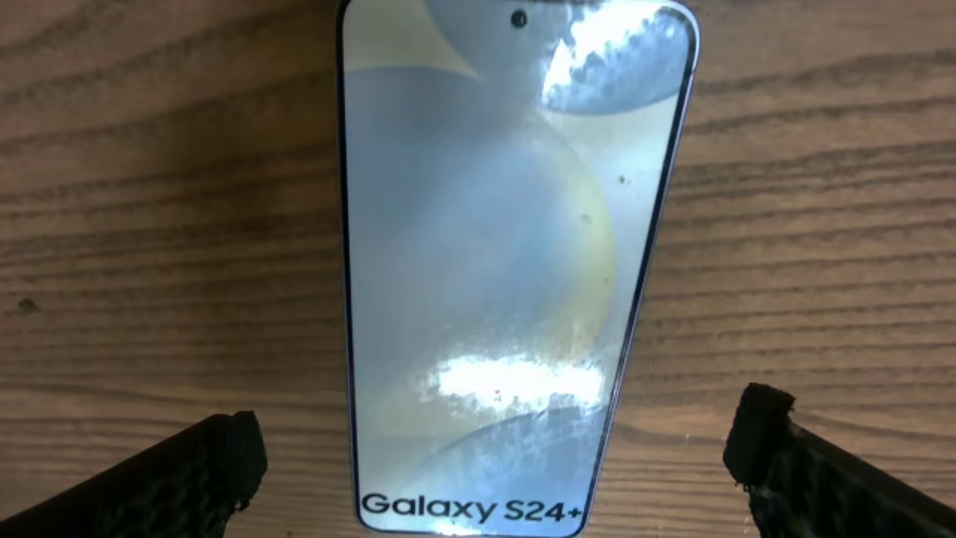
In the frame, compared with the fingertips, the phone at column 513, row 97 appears higher.
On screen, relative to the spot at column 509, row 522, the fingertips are higher.
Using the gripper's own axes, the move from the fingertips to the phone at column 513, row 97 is 8 mm right, 60 mm up and 38 mm forward.
